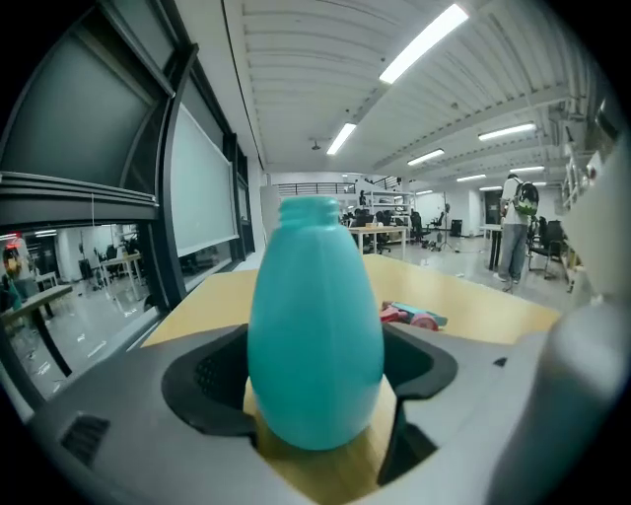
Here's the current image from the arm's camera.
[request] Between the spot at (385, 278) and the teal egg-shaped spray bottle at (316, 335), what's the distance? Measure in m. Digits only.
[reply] 0.293
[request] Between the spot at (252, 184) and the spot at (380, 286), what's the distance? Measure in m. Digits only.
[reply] 3.490
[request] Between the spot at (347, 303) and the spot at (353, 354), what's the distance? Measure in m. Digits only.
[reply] 0.027
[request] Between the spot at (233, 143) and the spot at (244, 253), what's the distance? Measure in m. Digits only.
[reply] 1.910
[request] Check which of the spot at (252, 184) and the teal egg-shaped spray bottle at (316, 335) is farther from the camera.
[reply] spot at (252, 184)
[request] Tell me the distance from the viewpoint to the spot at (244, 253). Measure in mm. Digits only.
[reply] 2378
